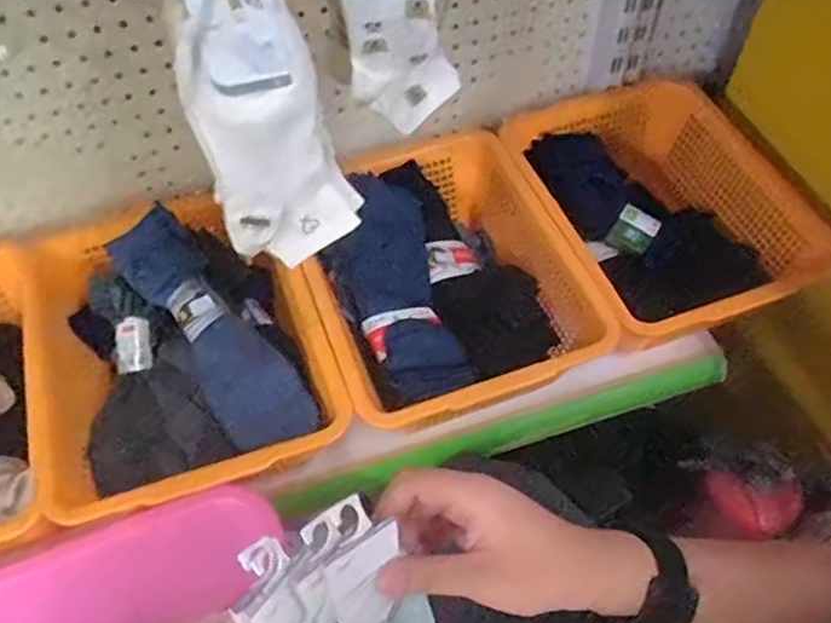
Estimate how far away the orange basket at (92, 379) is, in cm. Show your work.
Edge pixels: (40, 485), (349, 397)
Actual size ≈ 34.9 cm
Apparent size = √((349 − 40)² + (485 − 397)²) = 321 px
Focal length ≈ 680 px
Depth = focal length × actual size ÷ apparent size = 680 × 34.9 ÷ 321 = 73.9 cm
